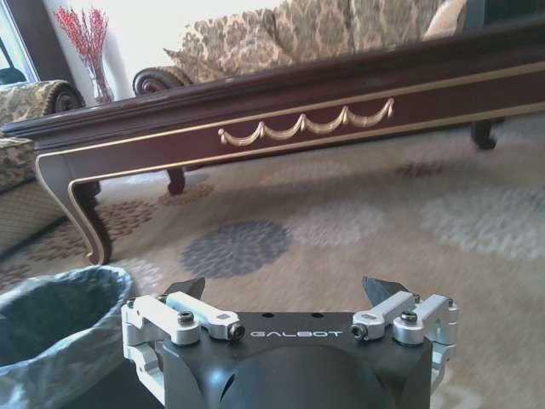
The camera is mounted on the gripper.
Tell me how far into the scene pixel (25, 34) sits, measured from the camera. Answer in m. Answer: 2.53 metres
Which has the larger depth value, pixel (421, 76) or pixel (104, 351)? Answer: pixel (421, 76)
Pixel (295, 182) — depth in m? Answer: 1.57 metres
